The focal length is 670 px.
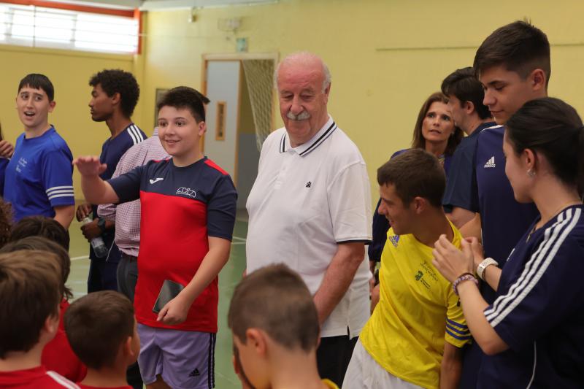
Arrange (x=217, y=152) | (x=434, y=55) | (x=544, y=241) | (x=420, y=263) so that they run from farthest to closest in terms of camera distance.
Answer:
1. (x=217, y=152)
2. (x=434, y=55)
3. (x=420, y=263)
4. (x=544, y=241)

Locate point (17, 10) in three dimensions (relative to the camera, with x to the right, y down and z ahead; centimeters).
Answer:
(-486, -326, 1191)

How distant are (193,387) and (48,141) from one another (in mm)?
1843

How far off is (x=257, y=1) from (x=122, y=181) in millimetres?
8583

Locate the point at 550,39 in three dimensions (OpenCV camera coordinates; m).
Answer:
(2.91, -1.74, 7.57)

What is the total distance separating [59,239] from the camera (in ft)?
10.3

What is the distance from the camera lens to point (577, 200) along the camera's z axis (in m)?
1.93

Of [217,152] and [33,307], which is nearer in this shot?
[33,307]

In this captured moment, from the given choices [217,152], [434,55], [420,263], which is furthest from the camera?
[217,152]

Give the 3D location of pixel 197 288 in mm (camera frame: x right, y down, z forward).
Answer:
(-412, 410, 2932)

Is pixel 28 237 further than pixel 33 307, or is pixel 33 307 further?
pixel 28 237

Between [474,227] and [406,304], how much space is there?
47cm

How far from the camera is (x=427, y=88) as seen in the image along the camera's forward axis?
8.76 metres

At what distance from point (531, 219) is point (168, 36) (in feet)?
38.0

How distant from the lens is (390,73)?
9.23m

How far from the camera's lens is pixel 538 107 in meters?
1.97

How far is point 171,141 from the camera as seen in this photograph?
319 centimetres

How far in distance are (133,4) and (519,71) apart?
11608 millimetres

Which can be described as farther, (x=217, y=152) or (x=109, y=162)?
(x=217, y=152)

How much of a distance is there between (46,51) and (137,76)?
5.96 ft

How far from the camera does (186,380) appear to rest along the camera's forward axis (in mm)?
3102

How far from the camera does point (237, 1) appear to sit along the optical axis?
1151cm

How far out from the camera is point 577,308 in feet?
6.08
